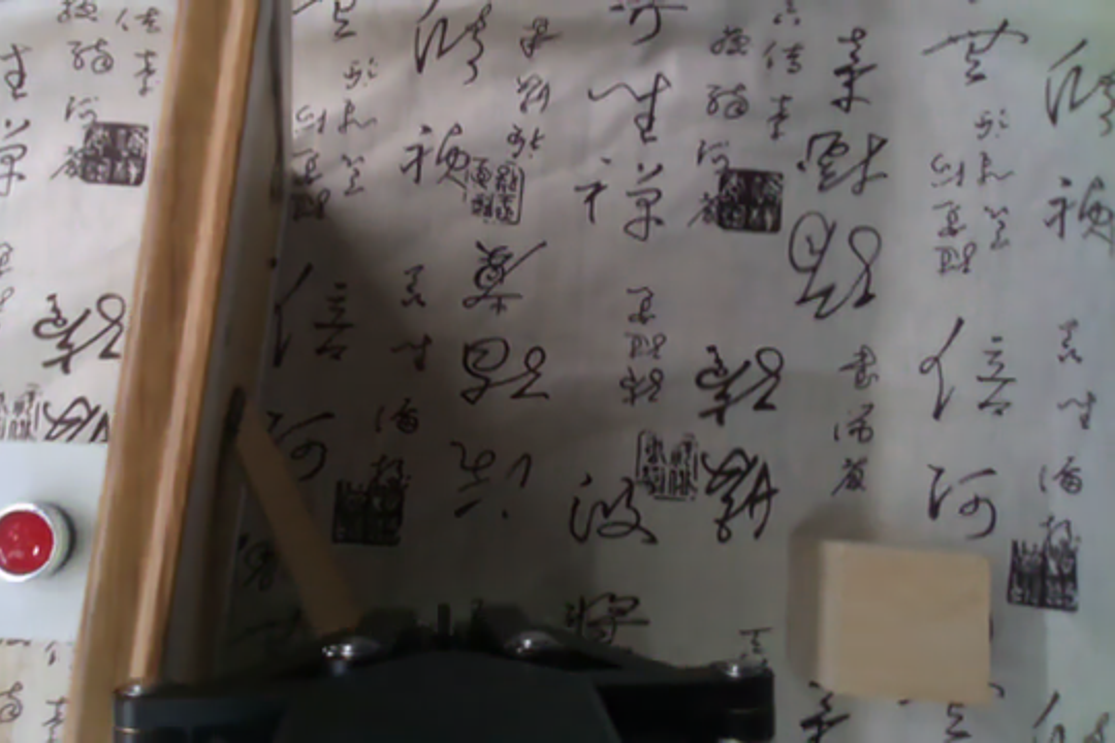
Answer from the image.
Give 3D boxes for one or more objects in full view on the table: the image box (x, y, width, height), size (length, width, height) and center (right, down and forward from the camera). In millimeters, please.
wooden block: [787, 535, 204, 169]; [63, 58, 57]; [133, 101, 411] mm

